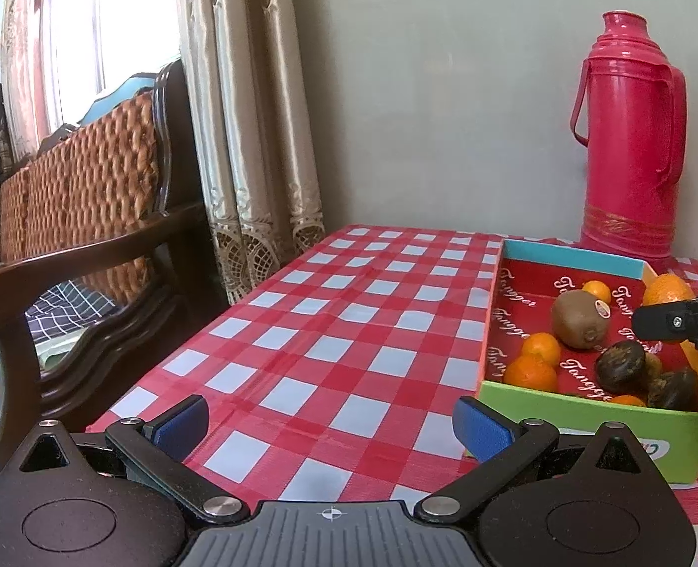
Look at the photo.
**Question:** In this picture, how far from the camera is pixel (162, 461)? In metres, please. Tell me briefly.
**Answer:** 0.069 metres or so.

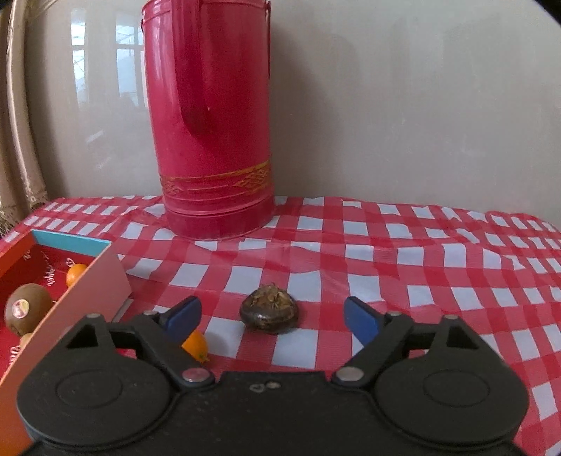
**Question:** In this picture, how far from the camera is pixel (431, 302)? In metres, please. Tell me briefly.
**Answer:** 0.197 metres or so.

